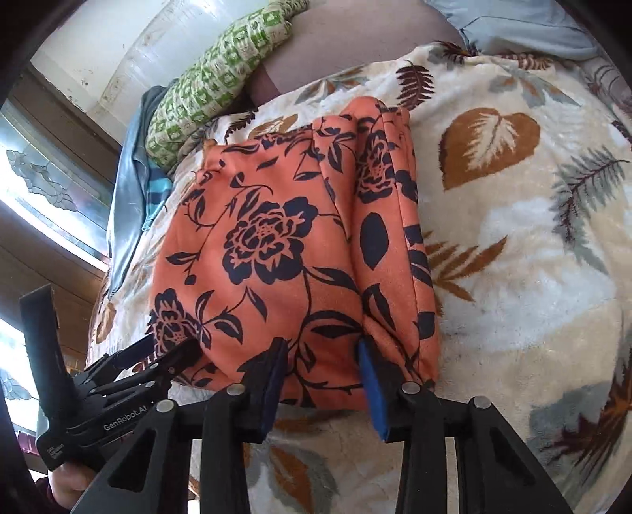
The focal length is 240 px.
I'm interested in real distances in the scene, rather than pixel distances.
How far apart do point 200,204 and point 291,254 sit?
5.51 inches

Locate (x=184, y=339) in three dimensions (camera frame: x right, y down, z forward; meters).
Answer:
(-0.111, 0.049, 0.172)

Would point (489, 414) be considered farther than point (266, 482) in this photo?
No

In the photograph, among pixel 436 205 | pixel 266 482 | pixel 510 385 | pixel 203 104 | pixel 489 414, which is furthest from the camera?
pixel 203 104

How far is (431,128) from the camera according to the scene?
215 millimetres

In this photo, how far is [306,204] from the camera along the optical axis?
0.150 meters

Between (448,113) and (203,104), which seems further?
(203,104)

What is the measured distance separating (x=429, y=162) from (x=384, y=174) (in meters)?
0.097

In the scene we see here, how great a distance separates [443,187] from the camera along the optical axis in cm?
18.1

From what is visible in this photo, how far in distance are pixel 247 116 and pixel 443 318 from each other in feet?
1.902

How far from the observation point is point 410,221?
0.405ft

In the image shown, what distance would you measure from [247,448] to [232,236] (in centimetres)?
16.4

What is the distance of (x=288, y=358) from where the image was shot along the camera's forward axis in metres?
0.120

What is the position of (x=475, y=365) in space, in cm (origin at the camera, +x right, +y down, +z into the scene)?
(8.8, 5.0, 11.2)

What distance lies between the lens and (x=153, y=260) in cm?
36.7

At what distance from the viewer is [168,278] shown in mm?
181

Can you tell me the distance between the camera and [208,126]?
1.547 ft
